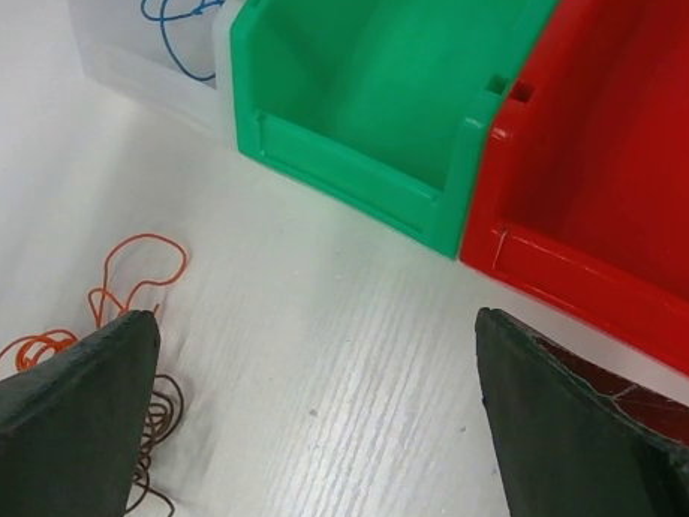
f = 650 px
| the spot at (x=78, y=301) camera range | 14.4 inches |
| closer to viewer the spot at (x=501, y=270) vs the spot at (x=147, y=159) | the spot at (x=501, y=270) |
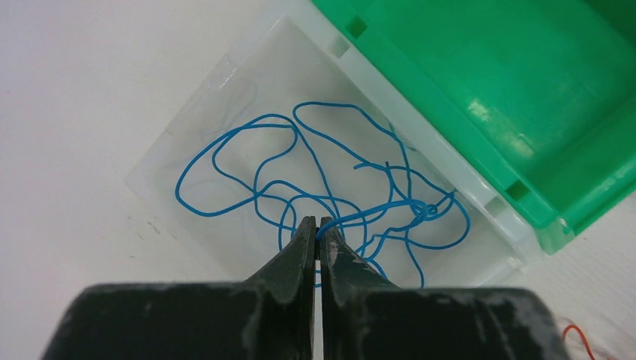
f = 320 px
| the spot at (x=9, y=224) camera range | 10.8 inches |
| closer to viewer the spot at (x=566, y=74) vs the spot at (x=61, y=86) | the spot at (x=566, y=74) |
